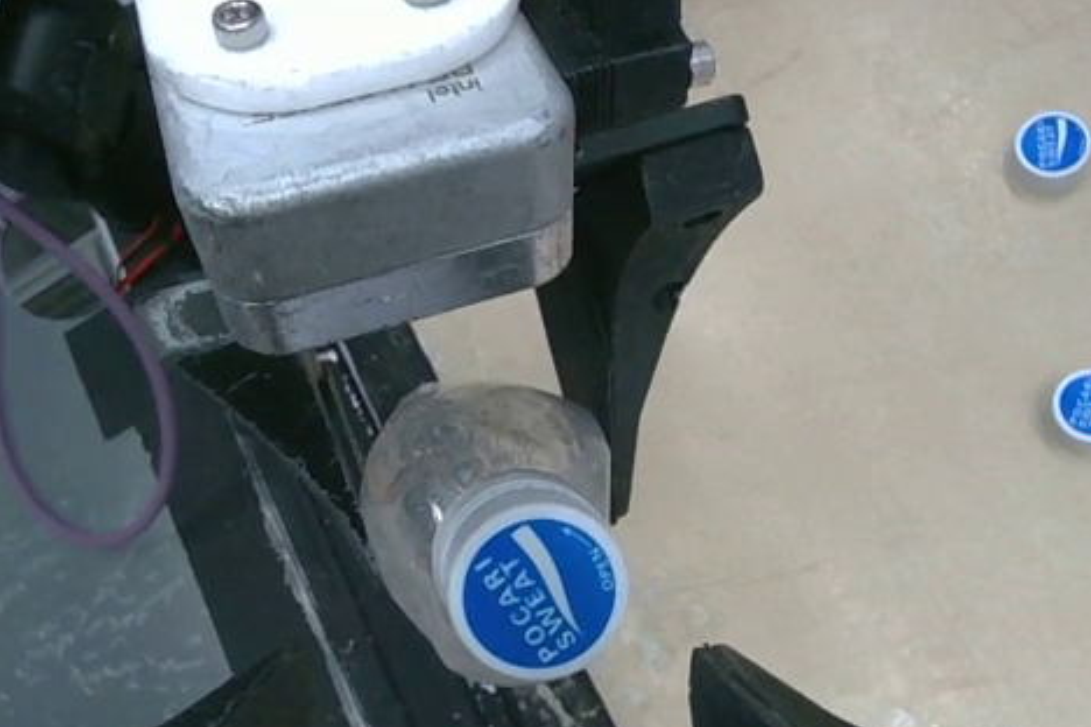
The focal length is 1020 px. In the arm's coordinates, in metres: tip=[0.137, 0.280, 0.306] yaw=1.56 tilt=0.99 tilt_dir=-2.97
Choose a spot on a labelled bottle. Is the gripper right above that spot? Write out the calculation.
Labelled bottle: pixel (516, 618)
Where the gripper would land: (530, 667)
Offset right in the picture: about -0.002 m
Offset up in the picture: about 0.008 m
Picture right, in the arm's axes = (cos(yaw), sin(yaw)) = (cos(1.56), sin(1.56)) = (0.011, 1.000)
Picture up, in the arm's axes = (-sin(yaw), cos(yaw)) = (-1.000, 0.011)
Move = offset right * picture right + offset up * picture up = -0.002 * (0.011, 1.000) + 0.008 * (-1.000, 0.011) = (-0.008, -0.002) m
Goal = tip + move = (0.137, 0.280) + (-0.008, -0.002) = (0.129, 0.278) m
Length of the move = sqrt((-0.008)^2 + (-0.002)^2) = 0.008 m
Lined up (within 0.02 m)? 0.008 < 0.02, so yes
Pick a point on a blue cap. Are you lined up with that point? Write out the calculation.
Blue cap: pixel (1052, 140)
Where the gripper would land: (530, 667)
Offset right in the picture: about 0.160 m
Offset up in the picture: about 0.206 m
Picture right, in the arm's axes = (cos(yaw), sin(yaw)) = (cos(1.56), sin(1.56)) = (0.011, 1.000)
Picture up, in the arm's axes = (-sin(yaw), cos(yaw)) = (-1.000, 0.011)
Move = offset right * picture right + offset up * picture up = 0.160 * (0.011, 1.000) + 0.206 * (-1.000, 0.011) = (-0.204, 0.162) m
Goal = tip + move = (0.137, 0.280) + (-0.204, 0.162) = (-0.067, 0.442) m
Length of the move = sqrt((-0.204)^2 + 0.162^2) = 0.260 m
Lined up (within 0.02 m)? 0.260 >= 0.02, so no
